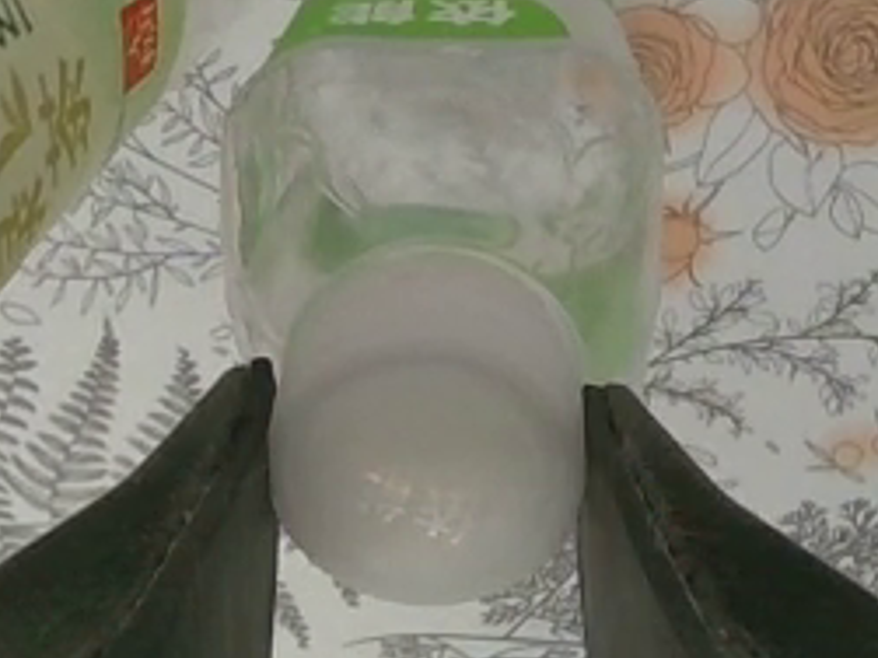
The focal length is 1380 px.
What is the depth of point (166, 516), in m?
0.100
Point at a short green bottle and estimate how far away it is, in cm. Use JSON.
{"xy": [445, 173], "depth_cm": 18.0}
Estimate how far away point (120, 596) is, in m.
0.085
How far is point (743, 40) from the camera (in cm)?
28.1
